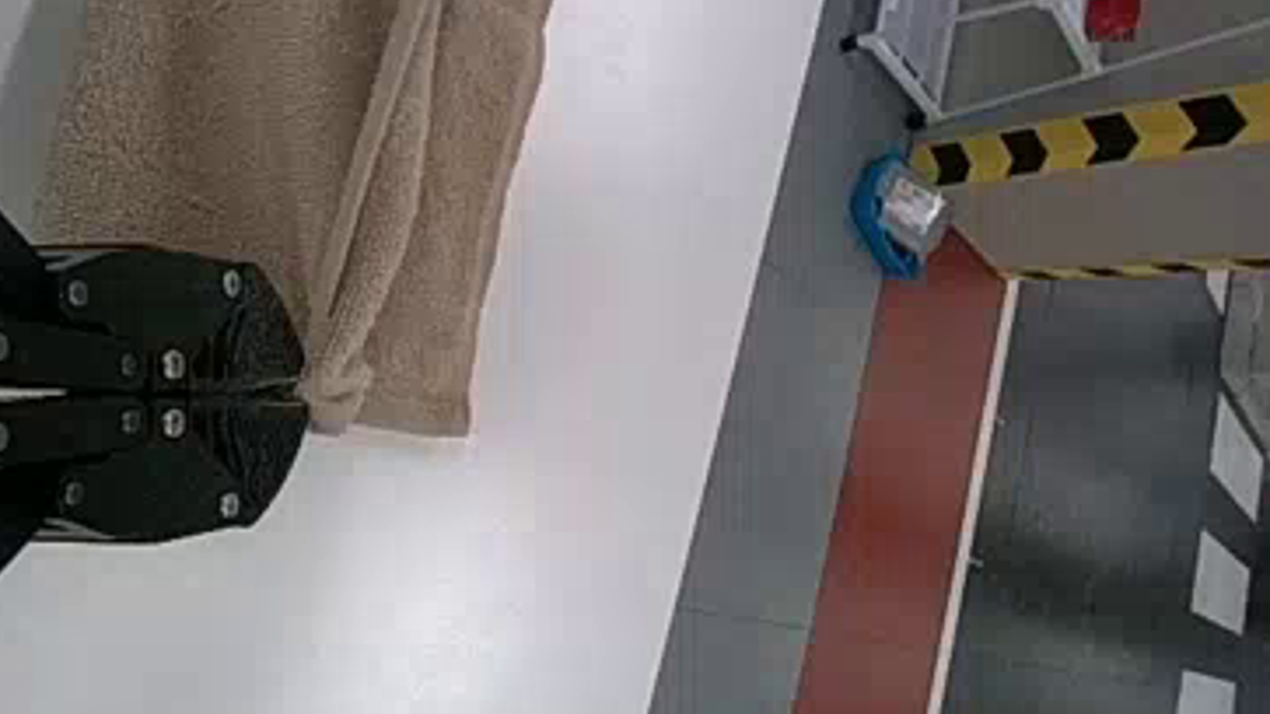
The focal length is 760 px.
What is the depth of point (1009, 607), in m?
2.959
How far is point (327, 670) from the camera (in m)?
0.303
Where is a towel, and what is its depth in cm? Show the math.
Pixel: (229, 131)
Edges: (58, 120), (500, 211)
Size in the image = √((500 - 58)² + (211 - 120)²) = 451 px
Actual size ≈ 16.0 cm
Depth = focal length × actual size / size in the image = 760 × 16.0 / 451 = 27.0 cm
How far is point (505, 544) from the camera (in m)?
0.356
